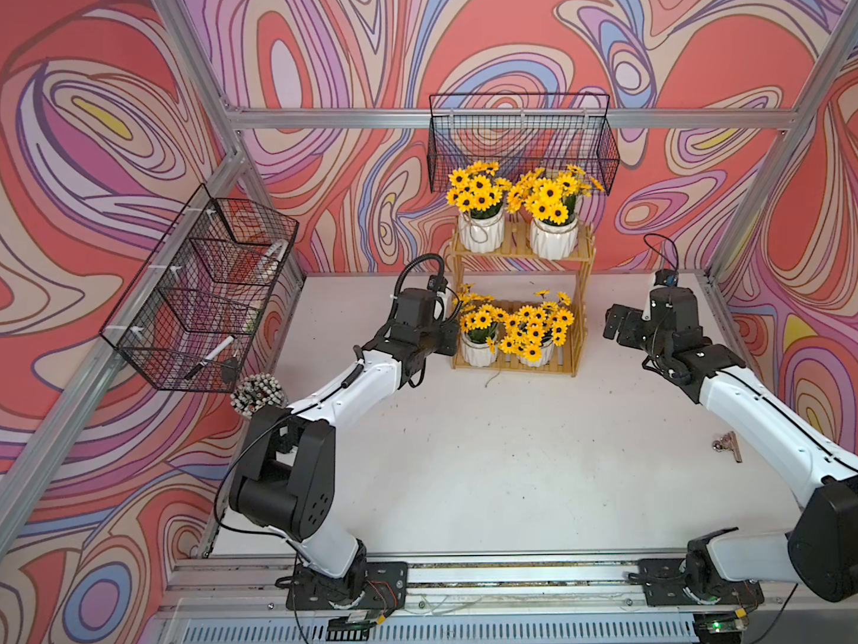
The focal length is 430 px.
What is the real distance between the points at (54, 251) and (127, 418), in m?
0.271
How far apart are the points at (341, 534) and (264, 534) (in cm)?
13.7
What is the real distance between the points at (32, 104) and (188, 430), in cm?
55.0
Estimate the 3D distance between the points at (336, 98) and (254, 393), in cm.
61.2
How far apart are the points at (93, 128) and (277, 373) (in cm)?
58.9
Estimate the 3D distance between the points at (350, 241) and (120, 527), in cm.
76.2
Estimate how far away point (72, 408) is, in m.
0.554
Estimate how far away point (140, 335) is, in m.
0.648
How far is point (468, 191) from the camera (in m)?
0.780
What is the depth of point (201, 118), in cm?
85.9
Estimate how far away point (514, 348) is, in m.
0.904
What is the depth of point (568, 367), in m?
1.009
